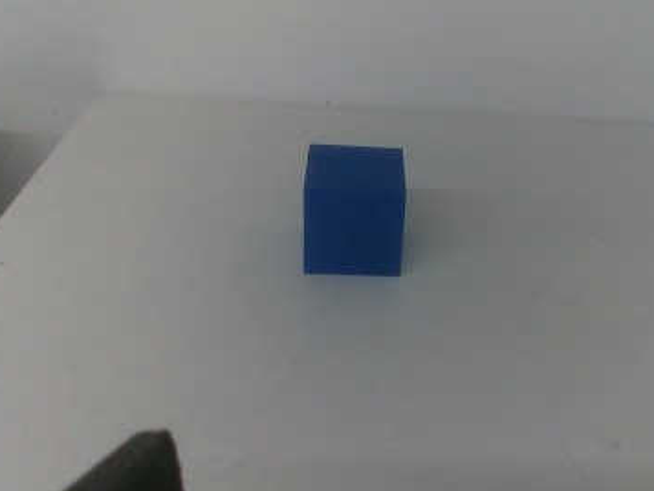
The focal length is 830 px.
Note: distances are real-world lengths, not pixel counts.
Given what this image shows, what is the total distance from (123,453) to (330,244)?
0.321 meters

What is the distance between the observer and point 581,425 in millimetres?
340

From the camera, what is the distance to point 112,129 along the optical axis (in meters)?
0.600

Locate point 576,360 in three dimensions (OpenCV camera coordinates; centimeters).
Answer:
(11.6, 5.4, 37.7)

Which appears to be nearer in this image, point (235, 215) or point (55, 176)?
point (235, 215)

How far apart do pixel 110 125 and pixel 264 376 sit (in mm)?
300

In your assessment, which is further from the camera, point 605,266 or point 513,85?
point 513,85

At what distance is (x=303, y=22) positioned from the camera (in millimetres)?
605

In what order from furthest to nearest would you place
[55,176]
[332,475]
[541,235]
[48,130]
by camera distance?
[48,130] > [55,176] > [541,235] > [332,475]

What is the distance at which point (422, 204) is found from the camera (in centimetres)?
51.0

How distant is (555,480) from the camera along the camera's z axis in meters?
0.313

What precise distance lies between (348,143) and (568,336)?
24.5 centimetres

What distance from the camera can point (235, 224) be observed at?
1.588ft

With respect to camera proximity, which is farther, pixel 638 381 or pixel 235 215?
pixel 235 215

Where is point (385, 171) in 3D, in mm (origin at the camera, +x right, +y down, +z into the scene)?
(30, -38, 429)

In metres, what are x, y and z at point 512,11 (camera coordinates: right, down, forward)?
(0.132, -0.167, 0.587)

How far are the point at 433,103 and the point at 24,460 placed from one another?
1.330 feet

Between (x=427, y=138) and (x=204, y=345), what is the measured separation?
0.902 ft

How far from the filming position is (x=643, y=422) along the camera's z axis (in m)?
0.341

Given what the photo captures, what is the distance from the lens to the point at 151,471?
0.107 metres

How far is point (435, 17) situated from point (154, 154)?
218mm

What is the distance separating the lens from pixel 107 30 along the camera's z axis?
622 millimetres

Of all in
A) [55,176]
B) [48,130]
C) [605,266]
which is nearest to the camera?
[605,266]
